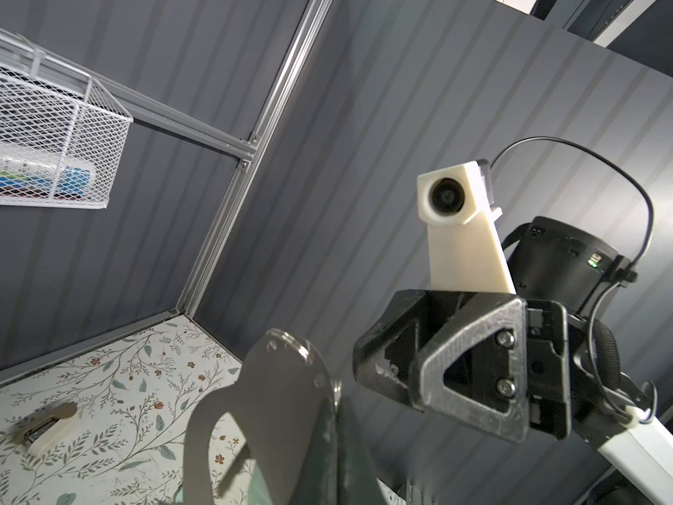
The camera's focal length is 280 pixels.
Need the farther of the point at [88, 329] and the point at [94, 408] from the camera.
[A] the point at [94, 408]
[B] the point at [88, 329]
B
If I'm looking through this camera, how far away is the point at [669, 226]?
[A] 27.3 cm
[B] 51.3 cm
B
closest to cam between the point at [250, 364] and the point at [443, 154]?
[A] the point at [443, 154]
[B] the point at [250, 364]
B
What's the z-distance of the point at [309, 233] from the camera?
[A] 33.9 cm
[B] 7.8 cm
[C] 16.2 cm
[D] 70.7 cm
D
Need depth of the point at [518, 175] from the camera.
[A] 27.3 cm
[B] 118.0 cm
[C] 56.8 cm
C
